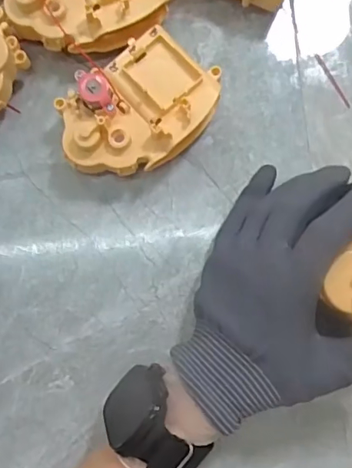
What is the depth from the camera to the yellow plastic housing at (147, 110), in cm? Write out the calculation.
Opposite edges: (66, 158), (218, 66)
Real span parallel to the image plane ≈ 11.2 cm
Apparent span = √((218 − 66)² + (158 − 66)²) = 178 px
Focal length ≈ 500 px
Distance = focal length × real span ÷ apparent span = 500 × 11.2 ÷ 178 = 31.5 cm
